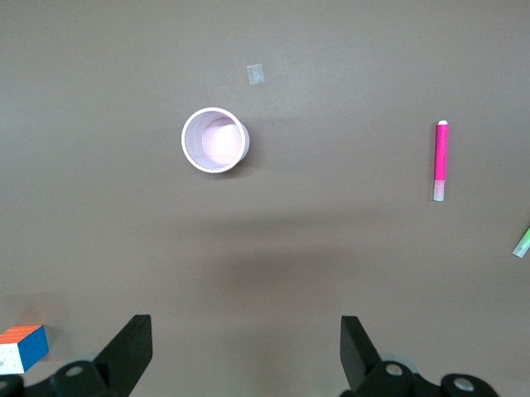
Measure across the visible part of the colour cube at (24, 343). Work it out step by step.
True size ≈ 8.6 cm
Edge pixels: (24, 325), (24, 372)
Size in the image = 372 - 325 = 47 px
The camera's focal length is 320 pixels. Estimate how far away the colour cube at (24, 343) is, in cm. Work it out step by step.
Distance = focal length × true size / size in the image = 320 × 8.6 / 47 = 58.6 cm
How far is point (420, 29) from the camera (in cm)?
49.5
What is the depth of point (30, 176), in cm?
57.0
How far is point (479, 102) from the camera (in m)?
0.511
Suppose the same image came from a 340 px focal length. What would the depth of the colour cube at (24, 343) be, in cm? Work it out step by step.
Distance = focal length × true size / size in the image = 340 × 8.6 / 47 = 62.2 cm
